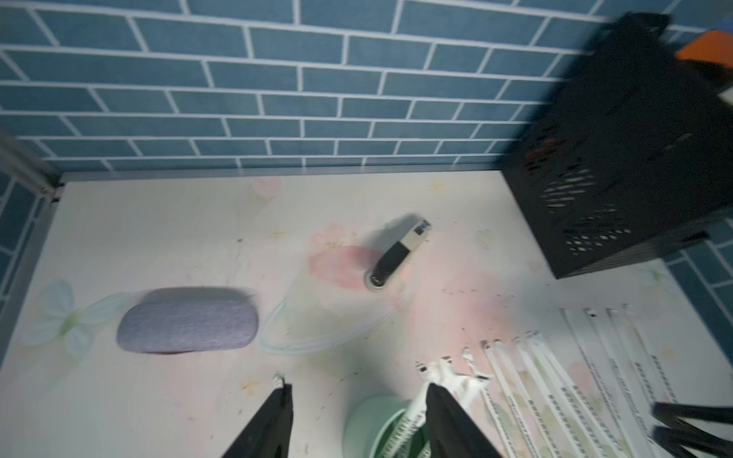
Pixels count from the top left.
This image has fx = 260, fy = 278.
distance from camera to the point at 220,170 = 47 centimetres.
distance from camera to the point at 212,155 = 46 centimetres.
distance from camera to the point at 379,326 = 39 centimetres.
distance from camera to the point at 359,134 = 47 centimetres.
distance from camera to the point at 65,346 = 32 centimetres.
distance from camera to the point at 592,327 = 45 centimetres.
